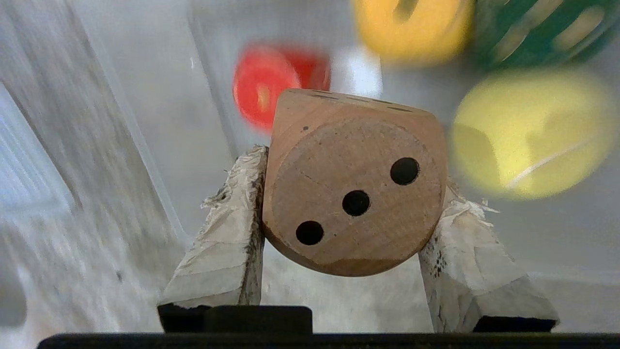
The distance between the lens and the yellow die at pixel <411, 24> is 136 mm.
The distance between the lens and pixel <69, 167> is 398 mm.
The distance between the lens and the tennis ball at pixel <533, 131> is 127 mm.
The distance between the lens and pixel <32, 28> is 319 mm.
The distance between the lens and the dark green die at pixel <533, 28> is 119 mm.
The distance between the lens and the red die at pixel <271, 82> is 179 mm.
